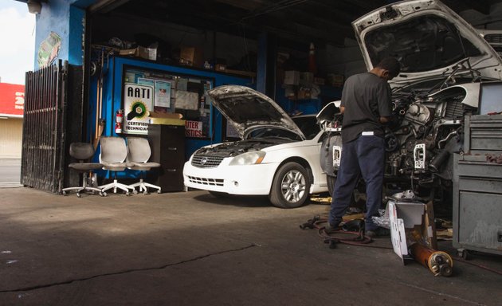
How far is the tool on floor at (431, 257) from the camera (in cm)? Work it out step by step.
Endpoints: (409, 252), (453, 268)
Real size ≈ 35.8 cm
Size in the image = √((453 - 409)² + (268 - 252)²) = 47 px
Focal length ≈ 400 px
Distance from the camera = focal length · real size / size in the image = 400 · 35.8 / 47 = 304.7 cm
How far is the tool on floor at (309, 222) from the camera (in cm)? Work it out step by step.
Endpoints: (299, 228), (320, 216)
Real size ≈ 28.4 cm
Size in the image = √((320 - 299)² + (228 - 216)²) = 24 px
Distance from the camera = focal length · real size / size in the image = 400 · 28.4 / 24 = 473.3 cm
